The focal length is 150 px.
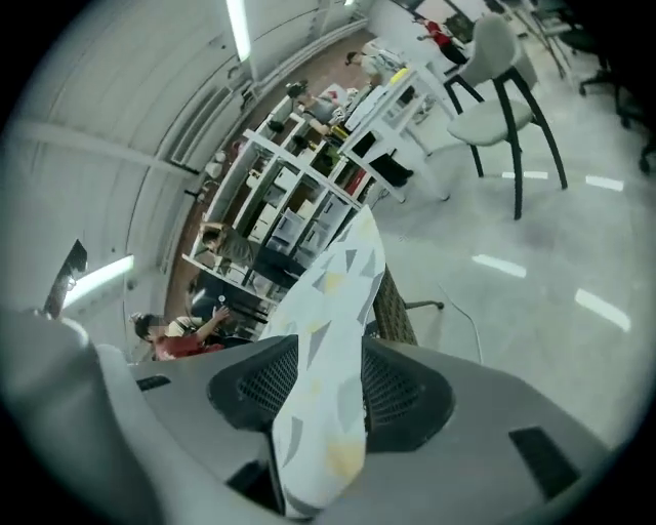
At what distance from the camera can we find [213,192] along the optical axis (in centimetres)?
209.0

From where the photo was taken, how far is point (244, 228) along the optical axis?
8.048 feet

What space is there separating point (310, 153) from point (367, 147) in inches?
38.13

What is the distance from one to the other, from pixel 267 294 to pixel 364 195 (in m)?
2.18

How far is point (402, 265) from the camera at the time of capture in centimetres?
103.2

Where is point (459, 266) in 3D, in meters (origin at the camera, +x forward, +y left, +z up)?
(0.661, -0.666, -0.025)

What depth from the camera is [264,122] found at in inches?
62.72

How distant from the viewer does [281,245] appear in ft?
6.93

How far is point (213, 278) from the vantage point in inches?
85.58

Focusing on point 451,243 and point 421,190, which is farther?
point 421,190

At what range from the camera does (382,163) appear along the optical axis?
4.809 ft

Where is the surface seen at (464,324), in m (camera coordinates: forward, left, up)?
(0.514, -0.580, -0.274)

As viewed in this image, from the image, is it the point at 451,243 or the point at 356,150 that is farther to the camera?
the point at 356,150

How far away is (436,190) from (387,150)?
42.4 centimetres

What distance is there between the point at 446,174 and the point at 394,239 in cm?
71.2

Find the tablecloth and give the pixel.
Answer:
[333,298]

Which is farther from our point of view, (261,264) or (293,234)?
(293,234)

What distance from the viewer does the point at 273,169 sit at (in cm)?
205.0
